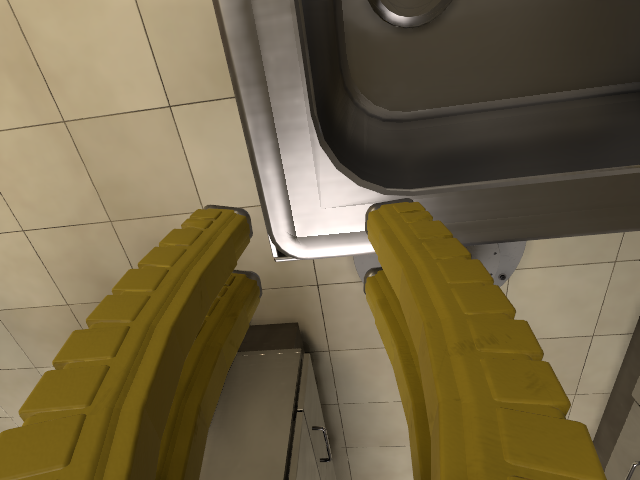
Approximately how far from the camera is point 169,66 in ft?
3.233

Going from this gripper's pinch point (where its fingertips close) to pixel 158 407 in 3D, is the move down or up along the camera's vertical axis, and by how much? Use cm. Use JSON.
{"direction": "down", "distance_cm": 2.7}

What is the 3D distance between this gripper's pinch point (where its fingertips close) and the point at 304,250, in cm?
7.6

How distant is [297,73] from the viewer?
17.5 centimetres

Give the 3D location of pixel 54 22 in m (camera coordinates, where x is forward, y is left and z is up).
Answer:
(0.949, 0.690, 0.565)

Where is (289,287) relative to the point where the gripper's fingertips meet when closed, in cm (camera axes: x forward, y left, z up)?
(118.5, 10.7, -16.6)

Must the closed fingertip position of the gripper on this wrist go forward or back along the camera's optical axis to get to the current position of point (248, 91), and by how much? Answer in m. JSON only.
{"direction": "forward", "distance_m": 0.032}

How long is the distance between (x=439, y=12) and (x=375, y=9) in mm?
45

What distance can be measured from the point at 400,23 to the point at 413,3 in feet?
0.047

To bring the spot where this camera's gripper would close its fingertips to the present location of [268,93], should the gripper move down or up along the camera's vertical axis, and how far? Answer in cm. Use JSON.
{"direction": "up", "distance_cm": 8.0}

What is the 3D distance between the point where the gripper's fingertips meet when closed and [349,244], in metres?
0.075

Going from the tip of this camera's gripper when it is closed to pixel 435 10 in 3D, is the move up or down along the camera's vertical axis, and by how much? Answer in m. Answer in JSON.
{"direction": "up", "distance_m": 0.169}

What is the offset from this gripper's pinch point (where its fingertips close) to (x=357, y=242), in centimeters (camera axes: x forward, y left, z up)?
(7.1, -2.6, 0.6)

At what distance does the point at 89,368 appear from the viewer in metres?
0.075

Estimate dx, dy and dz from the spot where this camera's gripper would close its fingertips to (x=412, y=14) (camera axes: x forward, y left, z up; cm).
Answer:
(11.1, -6.9, 16.7)

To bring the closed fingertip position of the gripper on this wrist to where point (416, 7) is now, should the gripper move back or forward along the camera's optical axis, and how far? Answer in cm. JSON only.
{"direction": "forward", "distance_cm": 10.9}

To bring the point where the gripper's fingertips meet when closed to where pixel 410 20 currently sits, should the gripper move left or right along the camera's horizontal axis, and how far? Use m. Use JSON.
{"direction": "right", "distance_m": 0.069}

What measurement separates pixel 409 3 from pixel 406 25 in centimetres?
1.3

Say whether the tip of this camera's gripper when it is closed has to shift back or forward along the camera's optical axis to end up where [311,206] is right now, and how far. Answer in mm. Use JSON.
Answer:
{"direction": "forward", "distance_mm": 63}

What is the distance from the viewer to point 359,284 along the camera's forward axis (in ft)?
4.285
